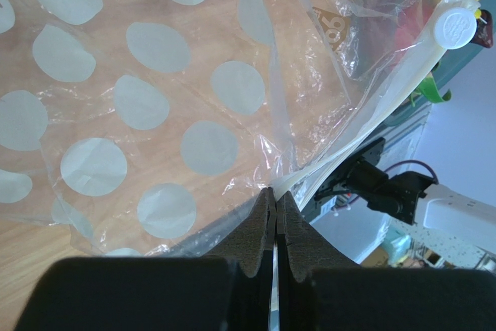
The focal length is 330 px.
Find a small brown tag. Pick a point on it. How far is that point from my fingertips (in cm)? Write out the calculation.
Where the fingertips would meet: at (276, 194), depth ≈ 14.9 cm
Small brown tag: at (335, 23), depth ≈ 33.7 cm
Ahead = object depth - fingertip depth = 33.7 - 14.9 = 18.8 cm
Right of the fingertips ≈ 6.0 cm
Down from the fingertips ≈ -15.2 cm
Distance = √(ahead² + right² + down²) = √(18.8² + 6.0² + (-15.2)²) = 24.9 cm
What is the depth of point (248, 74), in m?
0.32
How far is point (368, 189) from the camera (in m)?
0.57
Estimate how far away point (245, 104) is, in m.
0.33
